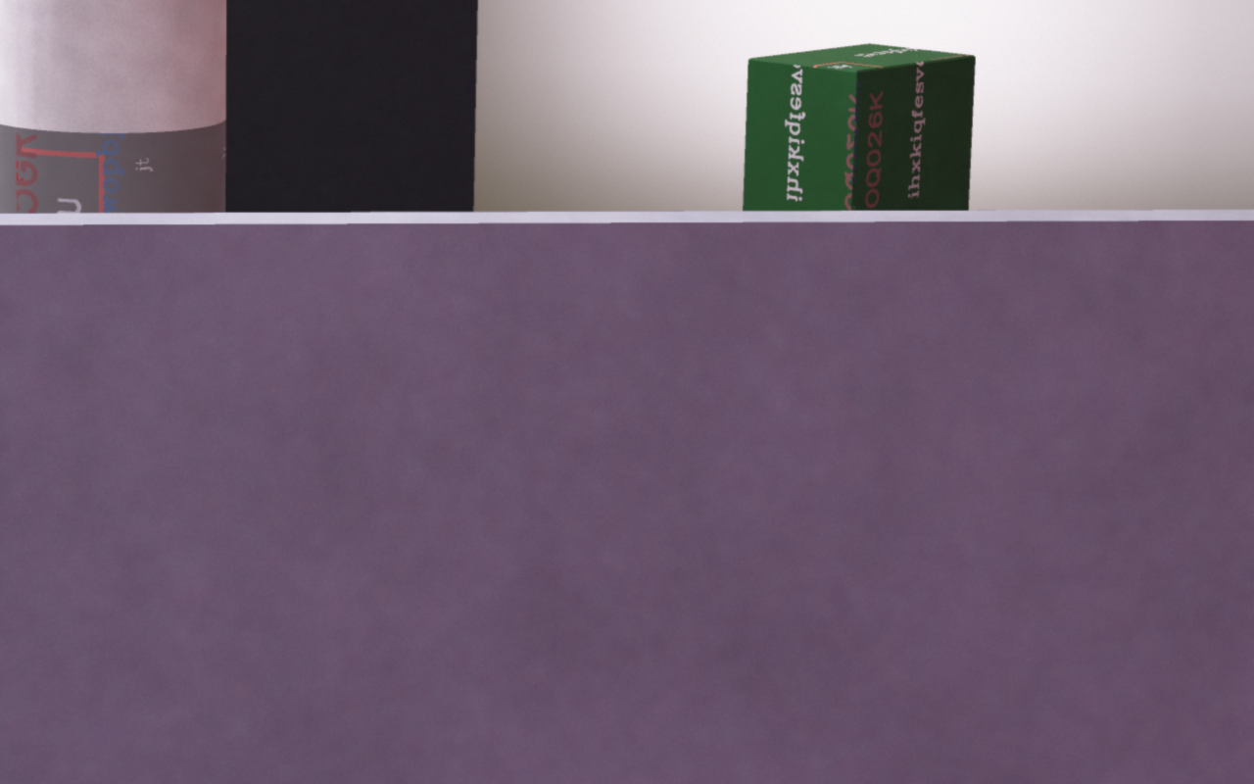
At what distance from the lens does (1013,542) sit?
3.696ft

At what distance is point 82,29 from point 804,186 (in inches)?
15.94

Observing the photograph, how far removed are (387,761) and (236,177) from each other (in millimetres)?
2011

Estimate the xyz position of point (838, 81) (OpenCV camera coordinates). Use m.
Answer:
(0.090, -0.133, 1.608)

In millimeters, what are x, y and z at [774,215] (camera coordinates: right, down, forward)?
(43, -52, 1104)

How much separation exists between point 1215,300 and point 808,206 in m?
0.517

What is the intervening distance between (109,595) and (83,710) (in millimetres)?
35

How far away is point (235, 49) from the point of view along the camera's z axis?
10.024ft

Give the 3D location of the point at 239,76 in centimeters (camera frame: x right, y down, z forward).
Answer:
(-31.6, -25.7, 306.1)

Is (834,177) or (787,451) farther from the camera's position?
(834,177)

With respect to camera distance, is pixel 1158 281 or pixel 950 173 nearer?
pixel 1158 281

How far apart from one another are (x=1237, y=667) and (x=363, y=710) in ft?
0.883

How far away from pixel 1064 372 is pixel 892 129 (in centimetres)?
52.3

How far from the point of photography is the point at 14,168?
4.423ft

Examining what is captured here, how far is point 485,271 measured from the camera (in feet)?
3.536

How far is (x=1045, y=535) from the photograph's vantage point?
112.8cm

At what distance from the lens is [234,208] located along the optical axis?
10.112ft

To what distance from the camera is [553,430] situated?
1091 mm

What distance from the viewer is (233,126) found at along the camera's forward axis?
306.8 cm

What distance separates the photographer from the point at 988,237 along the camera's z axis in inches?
43.51

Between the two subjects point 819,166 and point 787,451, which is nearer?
point 787,451
